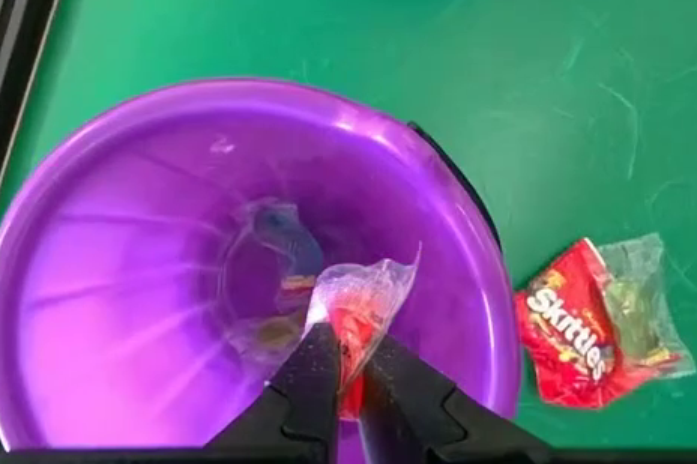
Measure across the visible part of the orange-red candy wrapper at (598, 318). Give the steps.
Real size ≈ 8.6 cm
Edges: (578, 242), (620, 397)
Size in pixels = sqrt((620 - 578)^2 + (397 - 242)^2) = 161 px
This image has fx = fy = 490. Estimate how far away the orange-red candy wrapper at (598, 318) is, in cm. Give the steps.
Distance from the camera = focal length * real size / size in pixels = 490 * 8.6 / 161 = 26.2 cm
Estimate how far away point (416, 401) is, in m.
0.070
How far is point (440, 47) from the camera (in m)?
0.254
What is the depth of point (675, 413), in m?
0.266
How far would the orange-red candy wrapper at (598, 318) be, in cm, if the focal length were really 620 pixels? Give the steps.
Distance from the camera = focal length * real size / size in pixels = 620 * 8.6 / 161 = 33.1 cm
